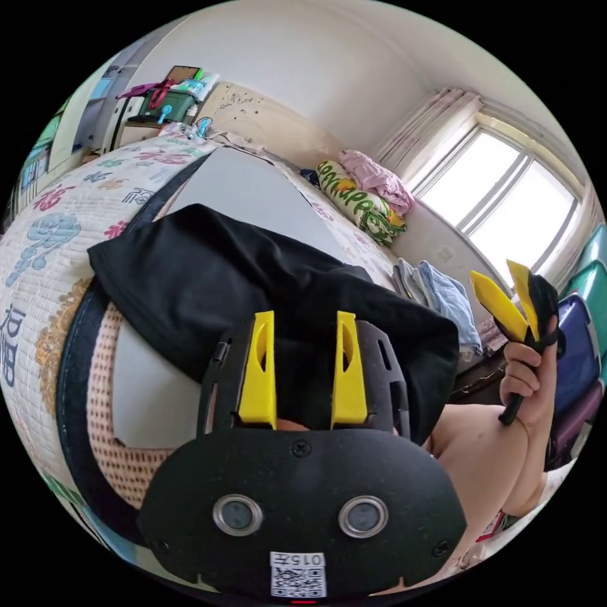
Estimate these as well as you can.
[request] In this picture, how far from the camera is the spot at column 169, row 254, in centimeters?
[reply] I'd say 17.4 cm.
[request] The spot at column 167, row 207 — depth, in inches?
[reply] The depth is 8.6 in.
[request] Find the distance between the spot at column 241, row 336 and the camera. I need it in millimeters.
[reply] Roughly 94 mm.
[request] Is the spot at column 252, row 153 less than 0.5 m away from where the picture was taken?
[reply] No
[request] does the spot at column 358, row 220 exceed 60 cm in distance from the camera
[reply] Yes
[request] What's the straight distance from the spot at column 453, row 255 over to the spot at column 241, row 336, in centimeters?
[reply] Close to 164.0 cm.
